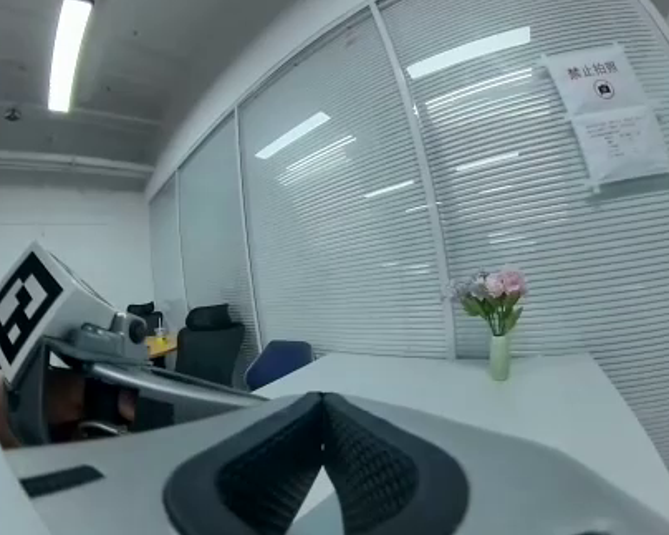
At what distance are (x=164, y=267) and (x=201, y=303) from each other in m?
0.961

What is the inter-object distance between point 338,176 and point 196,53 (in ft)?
8.205

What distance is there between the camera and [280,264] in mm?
1315

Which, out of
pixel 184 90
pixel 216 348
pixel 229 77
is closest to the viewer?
pixel 216 348

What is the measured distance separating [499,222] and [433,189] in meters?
0.254

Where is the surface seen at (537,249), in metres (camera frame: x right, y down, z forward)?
(0.633, -0.059, 0.666)

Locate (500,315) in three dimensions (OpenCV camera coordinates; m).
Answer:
(0.448, 0.127, 0.601)

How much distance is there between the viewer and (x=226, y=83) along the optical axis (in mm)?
1587

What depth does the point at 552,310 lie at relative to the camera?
2.096 ft

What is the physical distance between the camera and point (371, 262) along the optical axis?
1012 millimetres

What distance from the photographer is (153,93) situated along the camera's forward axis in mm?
2271

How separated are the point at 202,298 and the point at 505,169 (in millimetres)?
2070

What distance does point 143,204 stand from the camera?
2772mm

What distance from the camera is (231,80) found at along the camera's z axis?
1.551 m

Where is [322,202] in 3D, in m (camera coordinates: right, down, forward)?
(-0.056, -0.300, 1.140)

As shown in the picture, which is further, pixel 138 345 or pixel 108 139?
pixel 108 139

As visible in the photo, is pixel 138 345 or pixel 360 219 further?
pixel 360 219

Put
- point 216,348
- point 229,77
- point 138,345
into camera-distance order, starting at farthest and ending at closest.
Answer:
1. point 229,77
2. point 216,348
3. point 138,345

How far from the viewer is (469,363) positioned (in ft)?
2.469

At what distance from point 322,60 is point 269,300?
1.342 metres

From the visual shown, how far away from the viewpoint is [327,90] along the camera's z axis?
1090mm

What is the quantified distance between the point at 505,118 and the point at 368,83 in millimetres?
596

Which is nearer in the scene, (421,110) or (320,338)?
(421,110)
